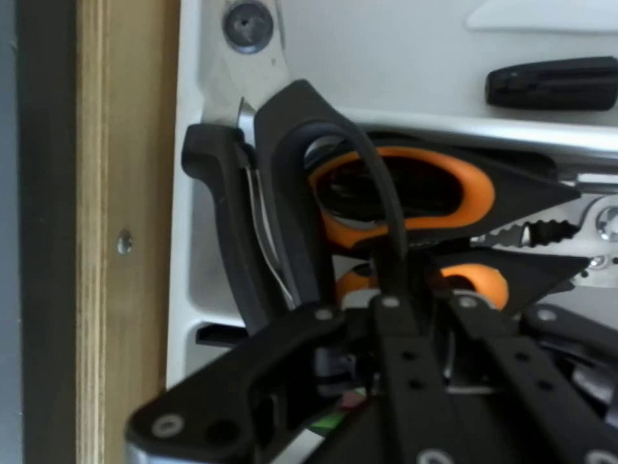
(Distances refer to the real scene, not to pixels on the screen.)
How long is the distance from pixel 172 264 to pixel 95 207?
5.4 centimetres

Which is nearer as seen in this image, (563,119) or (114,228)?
(114,228)

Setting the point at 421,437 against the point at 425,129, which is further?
the point at 425,129

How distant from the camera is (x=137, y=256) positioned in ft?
0.598

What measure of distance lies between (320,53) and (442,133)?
0.255 ft

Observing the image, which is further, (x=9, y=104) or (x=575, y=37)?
(x=575, y=37)

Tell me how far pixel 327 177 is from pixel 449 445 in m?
0.119

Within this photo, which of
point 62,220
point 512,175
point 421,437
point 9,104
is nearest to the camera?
point 421,437

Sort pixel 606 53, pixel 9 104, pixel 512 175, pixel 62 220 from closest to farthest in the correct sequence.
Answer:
pixel 9 104 < pixel 62 220 < pixel 512 175 < pixel 606 53

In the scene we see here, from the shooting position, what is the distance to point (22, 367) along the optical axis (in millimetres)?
141

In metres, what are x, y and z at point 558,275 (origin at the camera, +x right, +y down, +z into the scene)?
(0.096, 0.017, 0.182)

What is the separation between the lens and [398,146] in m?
0.174

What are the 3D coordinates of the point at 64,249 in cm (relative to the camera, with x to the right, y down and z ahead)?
(-7.8, 0.6, 15.1)

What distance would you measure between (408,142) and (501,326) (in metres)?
0.082

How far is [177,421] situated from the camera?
0.086 meters

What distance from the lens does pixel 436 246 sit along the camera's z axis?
18.2 cm

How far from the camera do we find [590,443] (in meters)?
0.072

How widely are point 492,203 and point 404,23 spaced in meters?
0.099

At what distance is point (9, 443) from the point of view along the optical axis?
14.4cm

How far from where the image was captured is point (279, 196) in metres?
0.155

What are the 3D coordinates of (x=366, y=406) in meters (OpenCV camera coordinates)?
(0.011, 0.034, 0.093)

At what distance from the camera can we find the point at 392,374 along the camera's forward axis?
92 mm

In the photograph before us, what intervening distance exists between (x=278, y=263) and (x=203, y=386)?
0.071 metres
